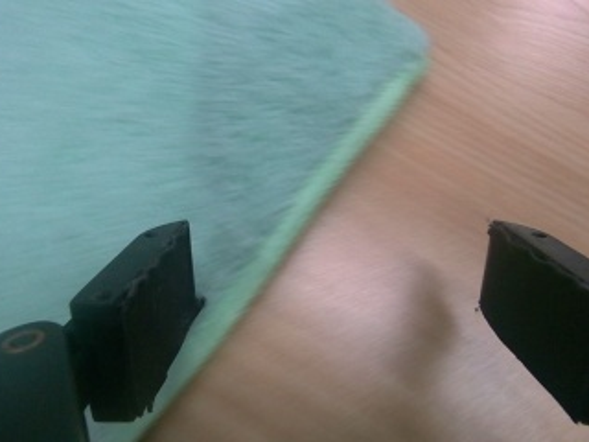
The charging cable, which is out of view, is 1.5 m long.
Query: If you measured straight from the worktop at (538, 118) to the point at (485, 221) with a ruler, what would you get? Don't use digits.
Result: Forty-eight millimetres.
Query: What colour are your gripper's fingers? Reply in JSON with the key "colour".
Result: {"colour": "black"}
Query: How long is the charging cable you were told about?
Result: 1.5 m
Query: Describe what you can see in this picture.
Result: A fuzzy green cloth or mat with a smooth edging lies on a wood-grain surface, with two dark gripper fingers in front of it.
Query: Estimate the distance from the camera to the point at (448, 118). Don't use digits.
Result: One hundred thirty-eight millimetres.
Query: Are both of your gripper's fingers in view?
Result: Yes, both are.
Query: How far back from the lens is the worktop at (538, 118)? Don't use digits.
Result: One hundred forty millimetres.
